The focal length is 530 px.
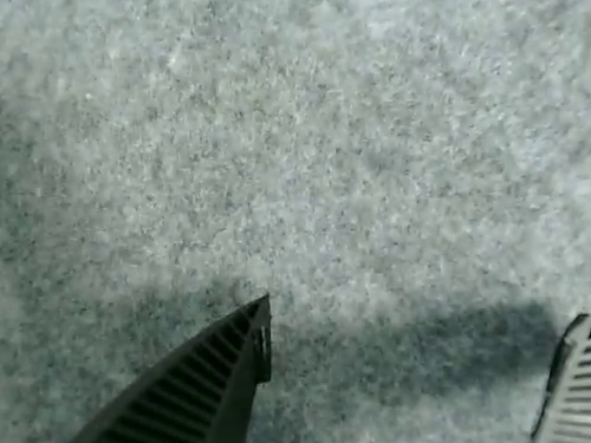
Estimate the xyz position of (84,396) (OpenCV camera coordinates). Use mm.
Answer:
(-53, 44, 133)

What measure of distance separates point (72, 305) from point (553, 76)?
12.7cm

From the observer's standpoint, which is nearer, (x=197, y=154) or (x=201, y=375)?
(x=201, y=375)

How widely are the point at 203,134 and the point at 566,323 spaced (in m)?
0.094

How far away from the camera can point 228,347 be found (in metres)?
0.109

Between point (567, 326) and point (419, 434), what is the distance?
0.133 ft

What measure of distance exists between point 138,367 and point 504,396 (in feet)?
0.283

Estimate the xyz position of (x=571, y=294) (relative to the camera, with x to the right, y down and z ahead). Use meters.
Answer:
(0.061, 0.016, 0.117)

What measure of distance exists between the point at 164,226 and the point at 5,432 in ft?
0.221

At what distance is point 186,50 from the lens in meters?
0.133

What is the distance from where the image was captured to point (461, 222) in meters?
0.122

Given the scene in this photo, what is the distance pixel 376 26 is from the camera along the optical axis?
12.7 centimetres

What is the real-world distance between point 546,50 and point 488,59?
0.49 inches

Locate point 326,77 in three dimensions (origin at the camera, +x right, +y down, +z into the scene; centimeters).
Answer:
(0.7, -3.4, 12.8)

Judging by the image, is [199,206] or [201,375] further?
[199,206]

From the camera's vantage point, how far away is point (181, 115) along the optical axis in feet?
0.436

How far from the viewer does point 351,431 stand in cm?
12.3

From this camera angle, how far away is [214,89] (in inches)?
5.19

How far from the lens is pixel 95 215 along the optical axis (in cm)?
13.6

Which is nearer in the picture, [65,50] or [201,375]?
[201,375]

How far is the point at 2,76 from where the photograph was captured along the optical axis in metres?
0.141
